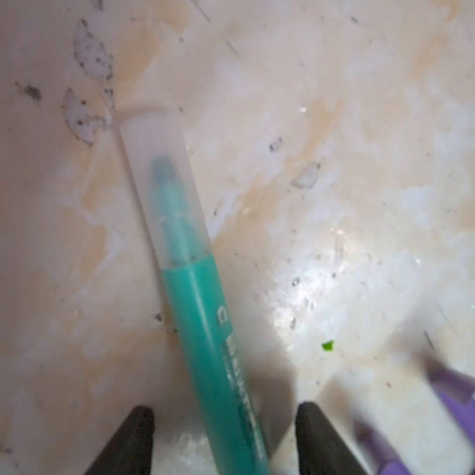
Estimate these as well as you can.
| alignment offset from the tool axis to the teal pen located at (207,335) | 0.4 cm to the left / 3.0 cm up |
